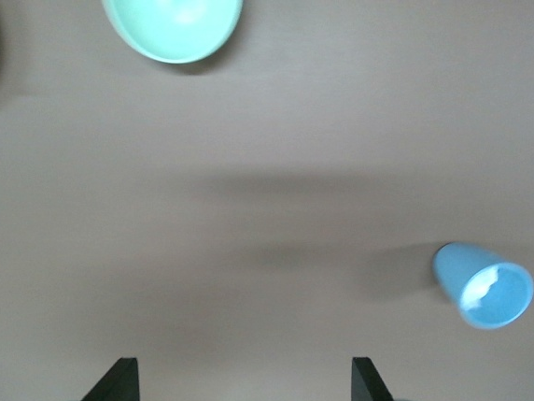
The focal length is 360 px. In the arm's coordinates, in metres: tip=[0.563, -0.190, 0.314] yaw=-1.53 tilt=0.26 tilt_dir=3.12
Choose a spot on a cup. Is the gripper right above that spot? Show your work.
Cup: pixel (488, 287)
Spot straight below the gripper: (264, 192)
Error right in the image: about 0.284 m
Error up in the image: about -0.117 m
Image right, in the arm's axes = (cos(yaw), sin(yaw)) = (cos(-1.53), sin(-1.53)) = (0.041, -0.999)
Image up, in the arm's axes = (-sin(yaw), cos(yaw)) = (0.999, 0.041)
Move = error right * image right + error up * image up = 0.284 * (0.041, -0.999) + (-0.117) * (0.999, 0.041) = (-0.105, -0.289) m
New position = tip + move = (0.563, -0.190) + (-0.105, -0.289) = (0.458, -0.479) m
Length of the move = sqrt((-0.105)^2 + (-0.289)^2) = 0.307 m
Lined up (within 0.02 m)? 0.307 >= 0.02, so no
